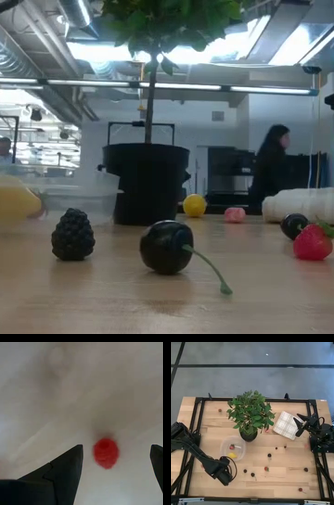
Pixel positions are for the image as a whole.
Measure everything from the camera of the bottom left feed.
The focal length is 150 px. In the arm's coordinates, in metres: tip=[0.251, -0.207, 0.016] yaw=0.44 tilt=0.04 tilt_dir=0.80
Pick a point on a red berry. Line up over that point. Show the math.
Red berry: pixel (105, 452)
Going straight down, the gripper lands at: (111, 442)
Error right in the image ≈ -0.004 m
Error up in the image ≈ -0.007 m
Image right, in the arm's axes = (cos(yaw), sin(yaw)) = (cos(0.44), sin(0.44)) = (0.905, 0.426)
Image up, in the arm's axes = (-sin(yaw), cos(yaw)) = (-0.426, 0.905)
Move = error right × image right + error up × image up = -0.004 × (0.905, 0.426) + (-0.007) × (-0.426, 0.905) = (-0.001, -0.008) m
Target = tip + move = (0.251, -0.207) + (-0.001, -0.008) = (0.250, -0.215) m
Length of the move = √((-0.001)² + (-0.008)²) = 0.008 m
Lined up already (within 0.02 m)? 0.008 < 0.02, so yes
